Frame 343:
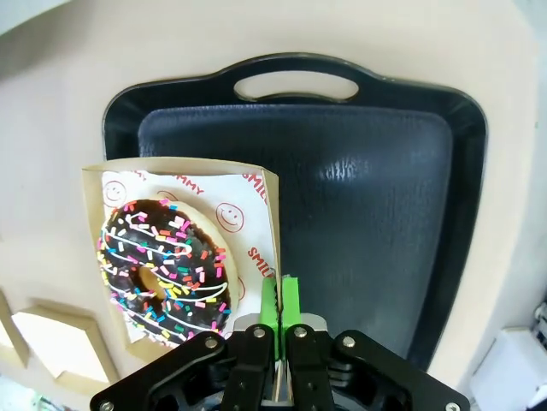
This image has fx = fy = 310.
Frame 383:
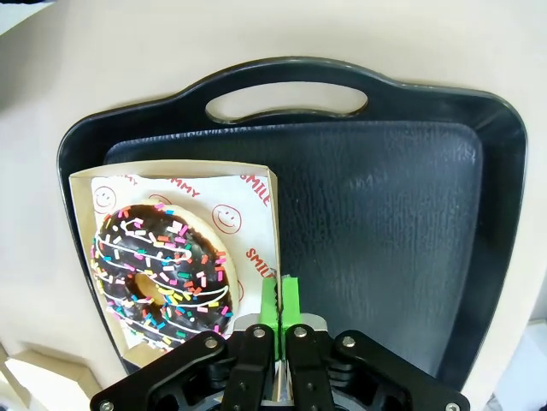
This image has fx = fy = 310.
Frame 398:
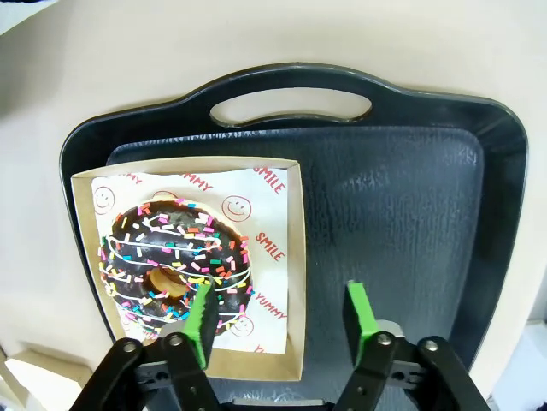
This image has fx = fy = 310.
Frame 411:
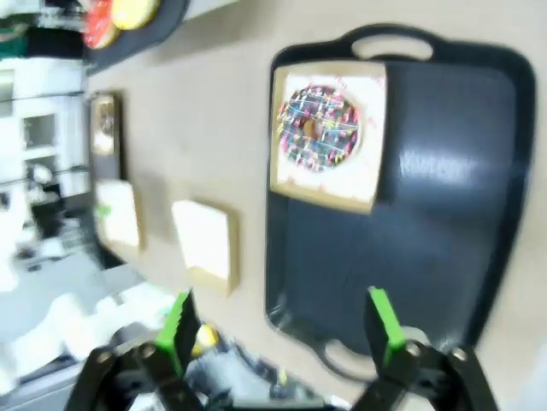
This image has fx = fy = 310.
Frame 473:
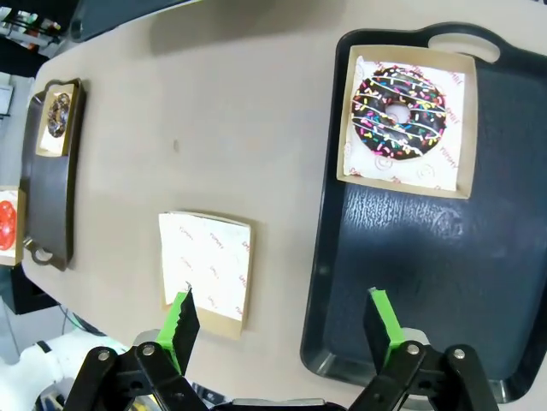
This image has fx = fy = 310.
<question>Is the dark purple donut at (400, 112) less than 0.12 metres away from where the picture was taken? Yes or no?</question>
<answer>No</answer>
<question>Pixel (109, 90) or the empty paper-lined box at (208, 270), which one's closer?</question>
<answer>The empty paper-lined box at (208, 270)</answer>
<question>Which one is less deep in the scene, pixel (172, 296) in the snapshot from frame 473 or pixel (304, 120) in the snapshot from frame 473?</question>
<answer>Pixel (304, 120) in the snapshot from frame 473</answer>
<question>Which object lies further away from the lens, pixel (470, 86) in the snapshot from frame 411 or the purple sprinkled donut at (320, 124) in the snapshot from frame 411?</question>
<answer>The purple sprinkled donut at (320, 124) in the snapshot from frame 411</answer>
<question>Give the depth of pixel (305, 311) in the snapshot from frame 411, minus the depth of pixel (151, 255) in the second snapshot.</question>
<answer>0.266 metres</answer>
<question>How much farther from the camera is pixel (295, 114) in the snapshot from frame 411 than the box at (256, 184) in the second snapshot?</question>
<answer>0.167 metres</answer>
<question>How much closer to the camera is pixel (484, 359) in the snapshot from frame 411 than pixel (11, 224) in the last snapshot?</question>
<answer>0.138 metres</answer>
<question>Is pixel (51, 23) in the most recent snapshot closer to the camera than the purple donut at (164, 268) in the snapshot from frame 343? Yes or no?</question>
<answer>No</answer>
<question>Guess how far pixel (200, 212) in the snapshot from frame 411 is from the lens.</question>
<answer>0.495 metres</answer>
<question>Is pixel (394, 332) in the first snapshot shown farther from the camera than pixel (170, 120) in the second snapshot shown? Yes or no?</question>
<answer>Yes</answer>
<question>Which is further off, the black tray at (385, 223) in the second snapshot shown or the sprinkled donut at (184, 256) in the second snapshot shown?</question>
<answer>The black tray</answer>
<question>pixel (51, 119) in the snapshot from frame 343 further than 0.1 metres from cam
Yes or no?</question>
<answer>Yes</answer>
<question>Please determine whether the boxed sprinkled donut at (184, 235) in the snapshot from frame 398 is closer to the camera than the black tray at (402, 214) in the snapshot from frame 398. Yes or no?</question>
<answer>Yes</answer>
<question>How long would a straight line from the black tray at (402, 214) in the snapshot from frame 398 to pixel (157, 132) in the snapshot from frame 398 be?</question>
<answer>0.156 metres</answer>
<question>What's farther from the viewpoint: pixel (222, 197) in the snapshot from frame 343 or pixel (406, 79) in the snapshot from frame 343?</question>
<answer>Pixel (406, 79) in the snapshot from frame 343</answer>
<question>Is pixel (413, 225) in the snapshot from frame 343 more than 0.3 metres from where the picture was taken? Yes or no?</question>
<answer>No</answer>
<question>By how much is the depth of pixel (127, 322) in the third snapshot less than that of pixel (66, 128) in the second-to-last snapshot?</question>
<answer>3.164 metres</answer>
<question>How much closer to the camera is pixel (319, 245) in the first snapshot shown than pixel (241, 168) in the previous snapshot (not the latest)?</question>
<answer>0.197 metres</answer>
